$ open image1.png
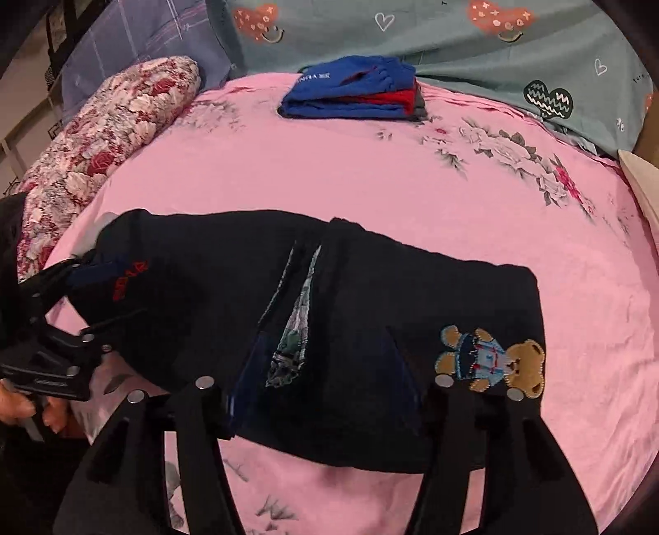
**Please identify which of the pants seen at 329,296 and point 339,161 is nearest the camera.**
The pants seen at 329,296

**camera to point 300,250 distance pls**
171 mm

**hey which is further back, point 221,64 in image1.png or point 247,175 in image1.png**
Point 221,64 in image1.png

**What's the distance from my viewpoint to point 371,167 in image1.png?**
283 mm

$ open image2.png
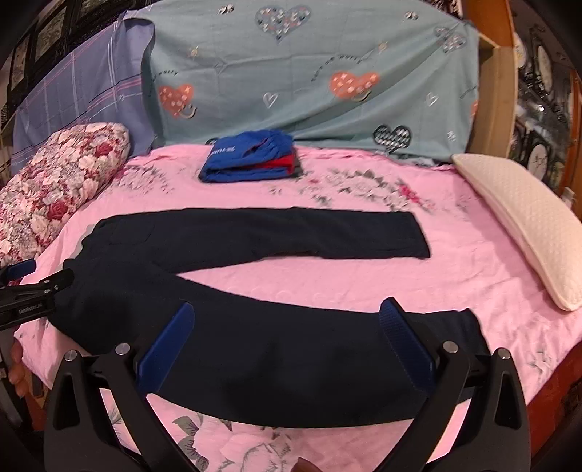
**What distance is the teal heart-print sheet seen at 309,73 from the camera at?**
546 mm

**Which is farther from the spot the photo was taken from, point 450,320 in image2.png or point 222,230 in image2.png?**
Point 222,230 in image2.png

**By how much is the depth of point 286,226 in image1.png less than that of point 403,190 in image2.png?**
324 mm

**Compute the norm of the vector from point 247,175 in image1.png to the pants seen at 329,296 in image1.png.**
235 mm

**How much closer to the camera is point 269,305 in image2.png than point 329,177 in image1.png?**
42 mm

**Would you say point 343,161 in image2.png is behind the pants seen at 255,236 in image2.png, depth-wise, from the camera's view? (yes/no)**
Yes

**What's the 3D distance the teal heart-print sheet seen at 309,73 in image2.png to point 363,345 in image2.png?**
701 mm

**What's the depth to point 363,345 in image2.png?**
196 mm

